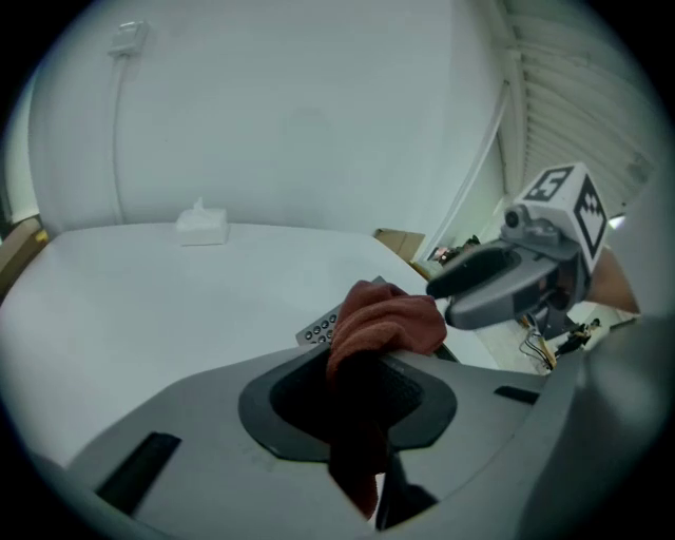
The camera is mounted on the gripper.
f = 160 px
Quick check: how far is the spot at (302, 193) from the small white box near (199, 225)? Answer in centimetres. Leave out the unit. 34.6
Quick check: how far is the spot at (262, 139) from the spot at (473, 355)? Answer in centimetres. Leave out the unit. 73.6
Quick check: how far is the spot at (366, 242) from the spot at (296, 181)? Answer in centimetres. Leave out the unit. 31.2
Quick check: how far is the spot at (216, 355) from the spot at (349, 186)? Answer in centimetres. Leave out the unit. 64.5
Please report the distance between the lens and the spot at (473, 355). Answer in centimetres. Leave out the unit. 25.0
If I'm looking through this camera, how far away is the small white box near (199, 225)? Answer in centimetres. Leave out the unit. 25.1
For this image, determine the depth of the spot at (349, 186). Answer in centimetres. Leave out the unit. 59.1
At what distance from the camera does the spot at (302, 193) appear? Answer in centimetres. Leave out the unit. 51.3
